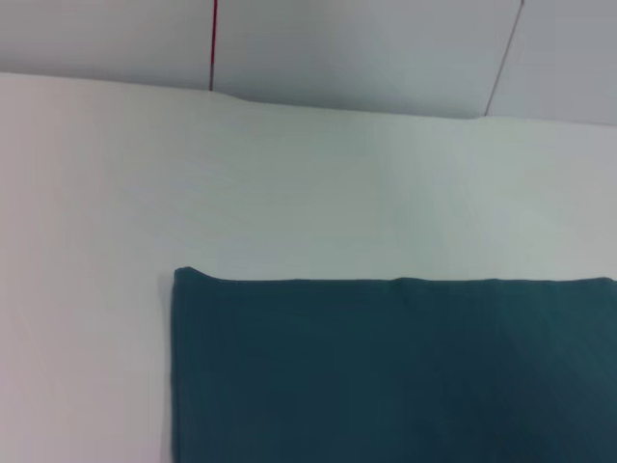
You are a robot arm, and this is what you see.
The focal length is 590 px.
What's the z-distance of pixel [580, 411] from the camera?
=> 39.2 cm.
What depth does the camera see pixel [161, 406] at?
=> 34.5 cm.
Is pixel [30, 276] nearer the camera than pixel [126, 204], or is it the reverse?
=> Pixel [30, 276].
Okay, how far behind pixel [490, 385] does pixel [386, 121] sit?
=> 38.5 cm.
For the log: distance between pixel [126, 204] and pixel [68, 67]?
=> 30.7 cm.
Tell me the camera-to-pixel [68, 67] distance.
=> 73.1 cm.
